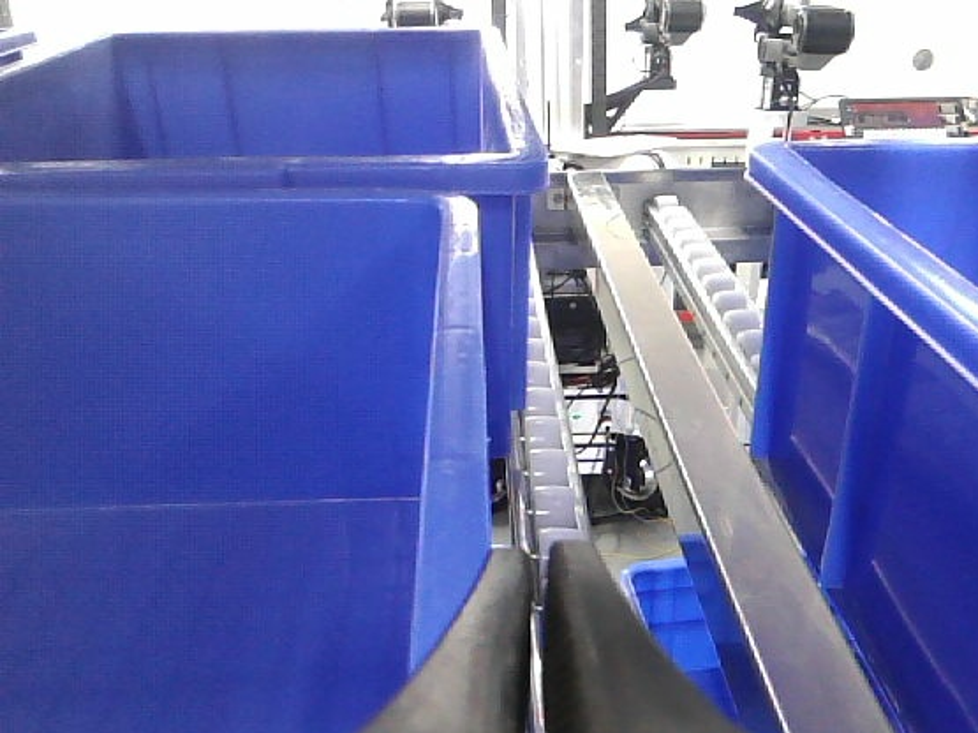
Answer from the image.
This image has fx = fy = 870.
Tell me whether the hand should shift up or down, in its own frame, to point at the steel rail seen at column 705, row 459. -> For pointing at the steel rail seen at column 705, row 459, the required vertical shift in gripper coordinates is down.
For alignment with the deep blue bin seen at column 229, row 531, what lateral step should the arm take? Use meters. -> The sideways correction needed to align the end effector with the deep blue bin seen at column 229, row 531 is 0.146 meters left.
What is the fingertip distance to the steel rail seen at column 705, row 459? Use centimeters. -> The distance separating the steel rail seen at column 705, row 459 from the fingertips is 32.0 centimeters.
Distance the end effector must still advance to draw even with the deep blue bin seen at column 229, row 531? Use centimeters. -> In the pointing direction, the distance still to close between the jaws and the deep blue bin seen at column 229, row 531 is 26.4 centimeters.
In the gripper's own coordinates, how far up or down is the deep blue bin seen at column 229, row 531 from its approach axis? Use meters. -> The up/down move of the end effector in its own frame that lines it up with the deep blue bin seen at column 229, row 531 is 0.147 meters down.
